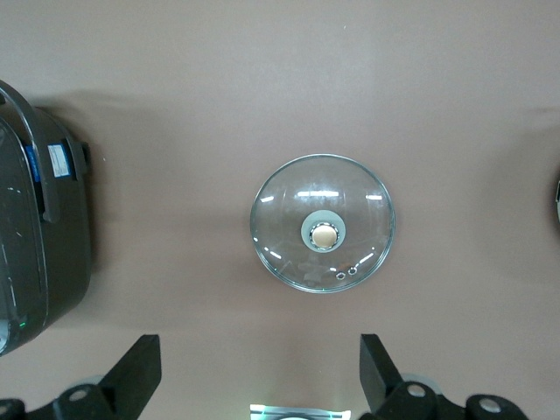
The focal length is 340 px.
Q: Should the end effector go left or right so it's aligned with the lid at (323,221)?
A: Horizontally, the lid at (323,221) is offset from the gripper to the right.
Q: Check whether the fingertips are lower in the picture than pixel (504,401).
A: No.
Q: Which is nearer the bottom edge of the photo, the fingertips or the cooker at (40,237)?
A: The fingertips are nearer the bottom of the photo than the cooker at (40,237).
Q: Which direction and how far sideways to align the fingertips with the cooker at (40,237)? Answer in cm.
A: Compared with the fingertips, the cooker at (40,237) sits off to the side by 30.7 cm to the left.
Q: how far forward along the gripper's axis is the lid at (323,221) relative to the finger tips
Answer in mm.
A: Measured along the approach axis, the fingertips are short of the lid at (323,221) by 391 mm.
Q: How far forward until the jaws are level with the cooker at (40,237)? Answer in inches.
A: The axial distance from the jaws to the cooker at (40,237) is 10.9 in.
